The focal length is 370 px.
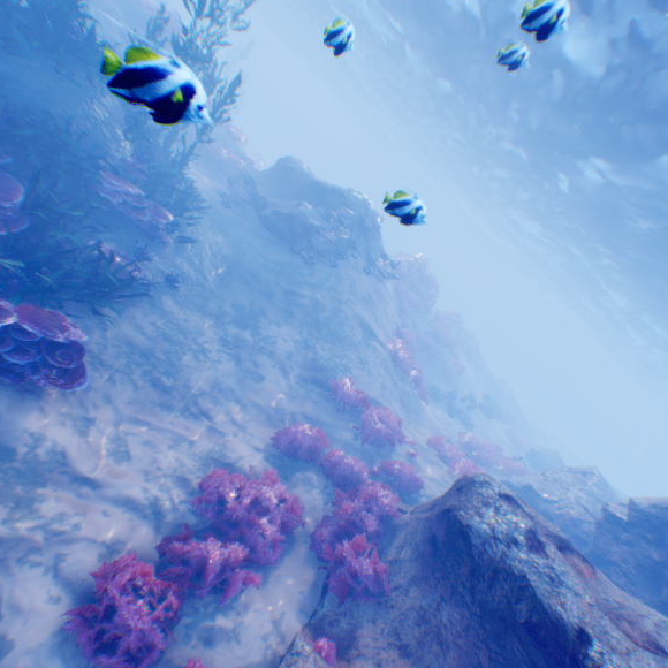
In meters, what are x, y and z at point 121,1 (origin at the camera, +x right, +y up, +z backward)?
(-10.47, 16.35, -18.31)

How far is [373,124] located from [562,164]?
128 ft

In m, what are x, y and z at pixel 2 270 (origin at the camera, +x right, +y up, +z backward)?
(-6.26, 1.20, -7.00)

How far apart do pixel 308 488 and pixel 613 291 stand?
101 ft

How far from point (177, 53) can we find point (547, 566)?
14072 millimetres

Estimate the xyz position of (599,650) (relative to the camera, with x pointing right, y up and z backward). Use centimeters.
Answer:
(313, -373, -431)

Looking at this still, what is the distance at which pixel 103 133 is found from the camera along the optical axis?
33.0 feet

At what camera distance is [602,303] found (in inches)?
1322

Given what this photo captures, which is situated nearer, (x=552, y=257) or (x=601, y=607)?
(x=601, y=607)

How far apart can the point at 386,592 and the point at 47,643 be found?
5014mm

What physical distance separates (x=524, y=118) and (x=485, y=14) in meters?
5.56

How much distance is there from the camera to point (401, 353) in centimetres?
1634

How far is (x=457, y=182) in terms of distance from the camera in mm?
40074

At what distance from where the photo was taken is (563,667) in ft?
15.2

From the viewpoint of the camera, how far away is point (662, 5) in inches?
354

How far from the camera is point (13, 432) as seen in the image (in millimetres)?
5861

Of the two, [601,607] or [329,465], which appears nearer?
[601,607]

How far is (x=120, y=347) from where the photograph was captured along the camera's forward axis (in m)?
8.35

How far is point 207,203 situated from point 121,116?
4792 mm

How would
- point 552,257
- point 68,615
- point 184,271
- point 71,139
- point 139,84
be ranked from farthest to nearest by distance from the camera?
point 552,257, point 184,271, point 71,139, point 68,615, point 139,84

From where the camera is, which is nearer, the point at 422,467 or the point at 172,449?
the point at 172,449

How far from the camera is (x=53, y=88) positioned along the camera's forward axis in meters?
8.83

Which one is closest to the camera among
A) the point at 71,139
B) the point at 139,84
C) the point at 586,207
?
the point at 139,84
